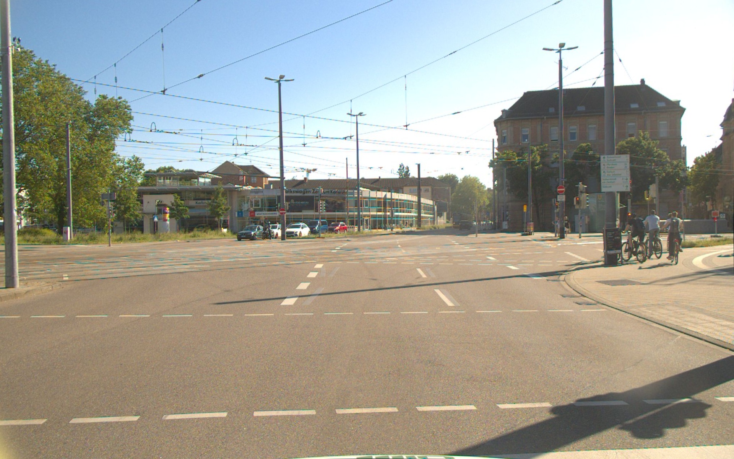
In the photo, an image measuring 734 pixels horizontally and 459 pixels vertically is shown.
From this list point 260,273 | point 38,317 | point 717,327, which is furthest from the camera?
point 260,273

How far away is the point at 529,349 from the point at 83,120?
68345 millimetres

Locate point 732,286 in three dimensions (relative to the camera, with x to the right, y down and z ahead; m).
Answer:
(8.11, 1.30, 13.92)

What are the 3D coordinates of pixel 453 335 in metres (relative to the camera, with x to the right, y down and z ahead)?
(1.15, 1.49, 8.86)

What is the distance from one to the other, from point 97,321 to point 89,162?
219 feet

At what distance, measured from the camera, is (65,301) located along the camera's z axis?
12482mm

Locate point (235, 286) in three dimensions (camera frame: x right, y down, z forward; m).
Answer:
(-3.44, 1.45, 15.44)

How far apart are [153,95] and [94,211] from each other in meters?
62.3

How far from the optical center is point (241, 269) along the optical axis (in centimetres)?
2006

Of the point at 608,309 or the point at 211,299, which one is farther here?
the point at 211,299

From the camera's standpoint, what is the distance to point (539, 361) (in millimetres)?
7069

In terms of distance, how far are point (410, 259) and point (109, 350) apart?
1756cm

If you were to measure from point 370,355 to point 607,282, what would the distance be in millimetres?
10647

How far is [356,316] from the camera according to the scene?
1069 centimetres

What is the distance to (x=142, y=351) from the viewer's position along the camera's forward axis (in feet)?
24.9

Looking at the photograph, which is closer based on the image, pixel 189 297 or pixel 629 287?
pixel 189 297

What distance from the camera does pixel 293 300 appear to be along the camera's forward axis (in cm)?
1298

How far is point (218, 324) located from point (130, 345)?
73.1 inches

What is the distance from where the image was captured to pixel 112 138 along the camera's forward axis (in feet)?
246

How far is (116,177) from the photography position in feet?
257

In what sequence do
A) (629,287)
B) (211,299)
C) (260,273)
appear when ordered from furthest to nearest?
1. (260,273)
2. (629,287)
3. (211,299)

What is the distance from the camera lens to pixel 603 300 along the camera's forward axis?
13019mm
